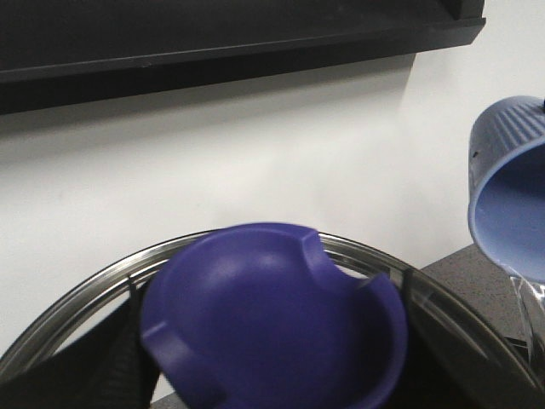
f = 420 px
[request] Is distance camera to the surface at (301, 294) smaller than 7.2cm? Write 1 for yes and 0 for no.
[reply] 0
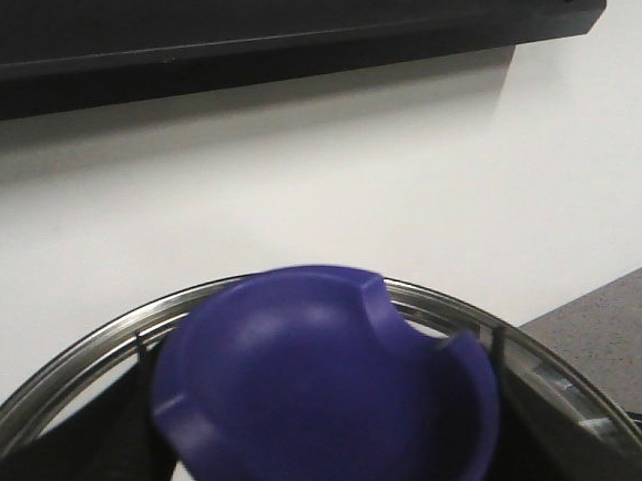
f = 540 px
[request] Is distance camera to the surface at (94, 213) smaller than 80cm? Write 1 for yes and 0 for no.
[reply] 1
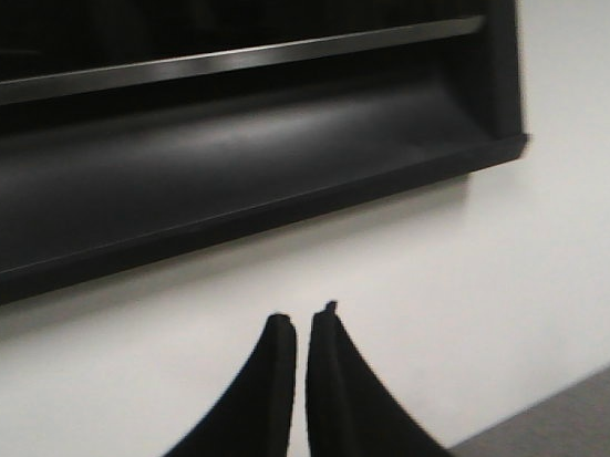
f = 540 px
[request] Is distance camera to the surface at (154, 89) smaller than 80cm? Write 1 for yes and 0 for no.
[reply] 1
